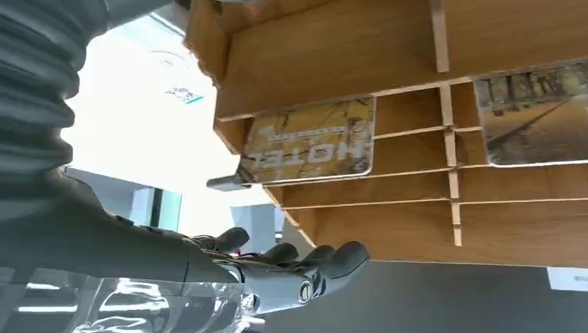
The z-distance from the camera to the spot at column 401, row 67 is 0.123 m.
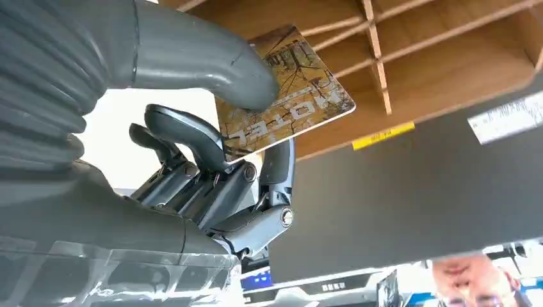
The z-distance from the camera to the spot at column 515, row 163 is 0.250 m.
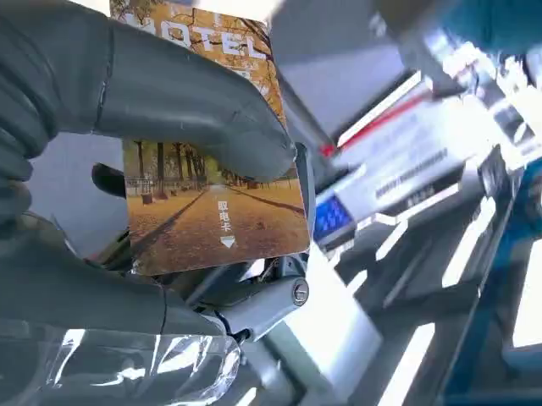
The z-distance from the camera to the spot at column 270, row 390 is 3.604 m.
